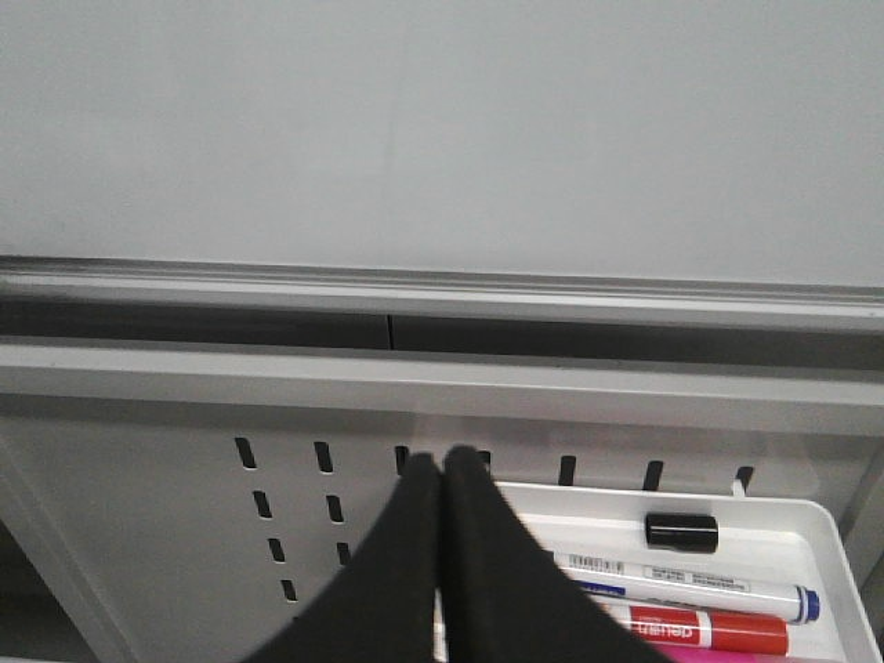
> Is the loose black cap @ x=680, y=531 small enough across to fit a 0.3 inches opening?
No
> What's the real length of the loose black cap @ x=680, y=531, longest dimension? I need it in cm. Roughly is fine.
3 centimetres
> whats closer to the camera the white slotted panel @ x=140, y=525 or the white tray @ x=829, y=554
The white tray
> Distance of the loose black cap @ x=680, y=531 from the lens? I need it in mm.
319 millimetres
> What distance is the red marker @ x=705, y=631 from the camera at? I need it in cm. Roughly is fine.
28 centimetres
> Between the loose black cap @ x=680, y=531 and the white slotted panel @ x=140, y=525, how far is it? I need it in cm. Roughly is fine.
30 centimetres
